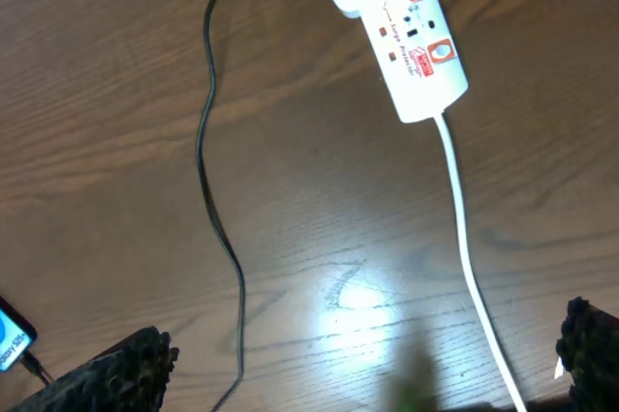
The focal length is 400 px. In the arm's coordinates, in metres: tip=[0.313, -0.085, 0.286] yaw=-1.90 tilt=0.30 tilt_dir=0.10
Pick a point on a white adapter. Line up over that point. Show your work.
White adapter: pixel (397, 9)
Spot straight below the gripper: (389, 191)
Gap right in the picture ≈ 0.004 m
Gap up in the picture ≈ 0.158 m
Picture right, in the arm's axes = (cos(yaw), sin(yaw)) = (cos(-1.90), sin(-1.90)) = (-0.323, -0.946)
Picture up, in the arm's axes = (-sin(yaw), cos(yaw)) = (0.946, -0.323)
Move = gap right * picture right + gap up * picture up = 0.004 * (-0.323, -0.946) + 0.158 * (0.946, -0.323) = (0.148, -0.055) m
New position = tip + move = (0.313, -0.085) + (0.148, -0.055) = (0.461, -0.140) m
Distance to move = sqrt(0.148^2 + (-0.055)^2) = 0.158 m
Lined up before the move (within 0.02 m)? 0.158 >= 0.02, so no
